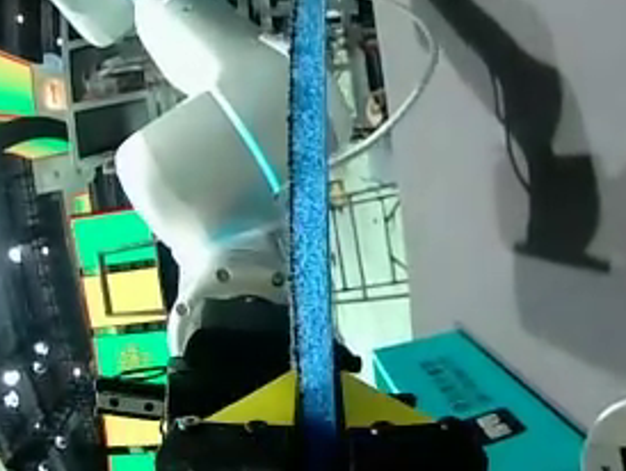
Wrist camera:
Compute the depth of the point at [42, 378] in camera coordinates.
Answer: 19.6 feet
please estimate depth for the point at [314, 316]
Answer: 0.3 feet
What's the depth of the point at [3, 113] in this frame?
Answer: 16.5 feet
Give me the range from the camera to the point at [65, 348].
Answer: 21.2 feet
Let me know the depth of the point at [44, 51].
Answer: 18.7 feet
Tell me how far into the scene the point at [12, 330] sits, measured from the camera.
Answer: 18.2 feet
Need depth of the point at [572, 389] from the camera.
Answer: 1.4 feet
